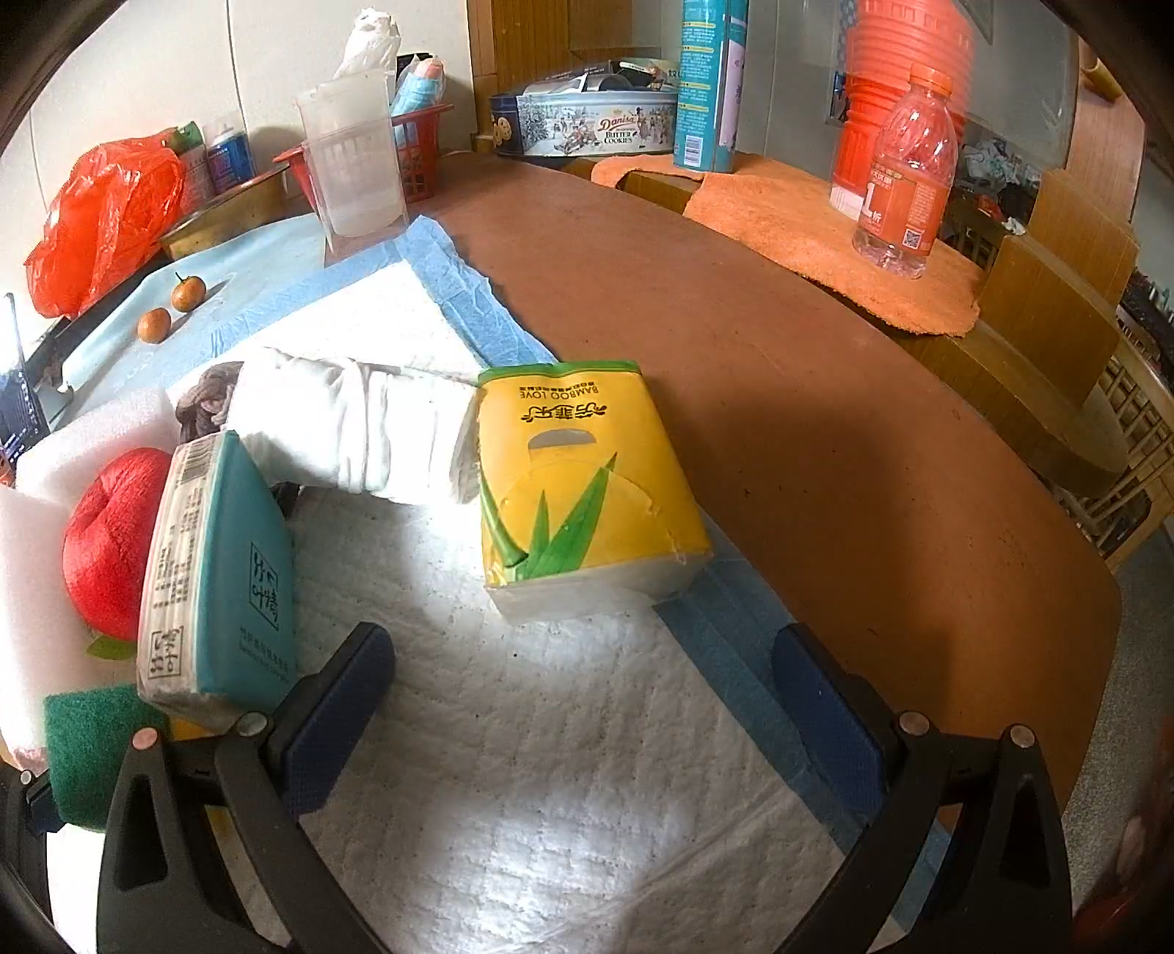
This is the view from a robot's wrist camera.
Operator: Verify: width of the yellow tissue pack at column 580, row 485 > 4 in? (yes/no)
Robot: no
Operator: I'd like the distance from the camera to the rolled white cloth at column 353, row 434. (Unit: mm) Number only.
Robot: 114
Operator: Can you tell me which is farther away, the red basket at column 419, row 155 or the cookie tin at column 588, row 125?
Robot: cookie tin
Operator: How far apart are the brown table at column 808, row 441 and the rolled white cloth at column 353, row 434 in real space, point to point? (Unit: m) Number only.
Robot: 0.157
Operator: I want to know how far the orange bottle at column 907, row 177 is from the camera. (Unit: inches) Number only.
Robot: 7.3
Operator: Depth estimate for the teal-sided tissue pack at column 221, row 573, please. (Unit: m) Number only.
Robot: 0.076
